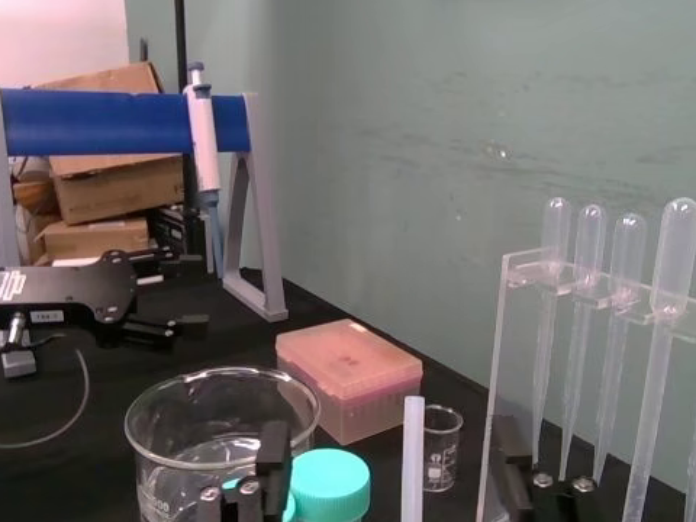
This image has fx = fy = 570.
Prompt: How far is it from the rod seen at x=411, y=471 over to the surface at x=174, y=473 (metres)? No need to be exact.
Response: 0.12 meters

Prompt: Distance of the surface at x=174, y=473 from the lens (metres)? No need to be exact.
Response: 0.25 meters

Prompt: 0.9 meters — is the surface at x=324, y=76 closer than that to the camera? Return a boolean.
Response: false

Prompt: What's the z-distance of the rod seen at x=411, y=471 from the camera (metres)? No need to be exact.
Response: 0.18 meters

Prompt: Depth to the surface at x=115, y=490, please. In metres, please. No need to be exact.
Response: 0.41 meters

